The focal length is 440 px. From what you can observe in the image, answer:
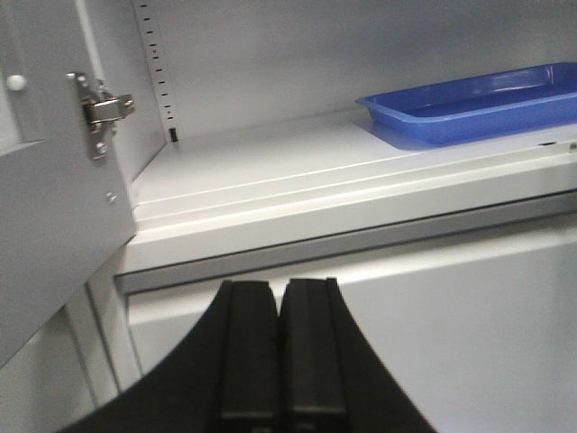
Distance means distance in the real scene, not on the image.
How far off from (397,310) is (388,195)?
10.3cm

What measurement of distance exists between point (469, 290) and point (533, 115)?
0.188 meters

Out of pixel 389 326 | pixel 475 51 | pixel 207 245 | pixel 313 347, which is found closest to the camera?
pixel 313 347

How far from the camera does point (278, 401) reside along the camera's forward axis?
72 mm

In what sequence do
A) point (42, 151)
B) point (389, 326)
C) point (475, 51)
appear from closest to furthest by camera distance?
point (42, 151) < point (389, 326) < point (475, 51)

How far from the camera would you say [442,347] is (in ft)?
1.319

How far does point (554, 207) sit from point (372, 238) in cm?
15.4

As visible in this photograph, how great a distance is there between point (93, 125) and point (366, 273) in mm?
244

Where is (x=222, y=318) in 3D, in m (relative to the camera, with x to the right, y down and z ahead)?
(-0.012, 0.026, 0.094)

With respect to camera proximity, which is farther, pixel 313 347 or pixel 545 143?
pixel 545 143

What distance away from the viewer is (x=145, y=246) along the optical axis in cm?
35.9

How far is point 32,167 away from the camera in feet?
0.794

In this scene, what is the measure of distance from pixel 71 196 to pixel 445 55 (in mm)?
689

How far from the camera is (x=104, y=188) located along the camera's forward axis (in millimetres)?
324

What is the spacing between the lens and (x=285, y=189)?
15.73 inches

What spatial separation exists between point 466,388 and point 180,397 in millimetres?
423

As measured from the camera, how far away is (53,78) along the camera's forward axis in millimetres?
277

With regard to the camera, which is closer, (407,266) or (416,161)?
(407,266)

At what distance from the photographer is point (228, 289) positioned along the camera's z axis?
0.352 ft

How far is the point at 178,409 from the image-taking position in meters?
0.066

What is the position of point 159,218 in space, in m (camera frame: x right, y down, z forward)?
(-0.102, 0.019, 0.380)

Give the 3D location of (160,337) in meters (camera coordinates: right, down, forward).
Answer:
(-0.100, 0.120, 0.380)

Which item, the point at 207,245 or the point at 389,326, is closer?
the point at 207,245
